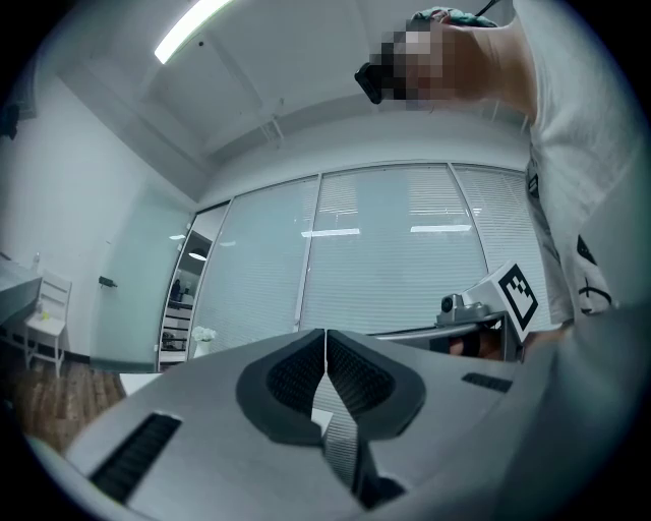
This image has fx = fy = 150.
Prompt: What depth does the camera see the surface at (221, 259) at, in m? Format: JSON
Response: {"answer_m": 1.280}

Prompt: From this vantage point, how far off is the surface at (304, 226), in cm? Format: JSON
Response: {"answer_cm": 109.7}

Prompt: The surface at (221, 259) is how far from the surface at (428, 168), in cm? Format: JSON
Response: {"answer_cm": 194.0}

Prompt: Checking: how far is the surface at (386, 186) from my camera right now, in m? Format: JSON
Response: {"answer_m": 1.015}

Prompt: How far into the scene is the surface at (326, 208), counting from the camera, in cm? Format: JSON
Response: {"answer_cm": 110.1}

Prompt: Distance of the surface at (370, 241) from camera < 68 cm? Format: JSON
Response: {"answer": false}

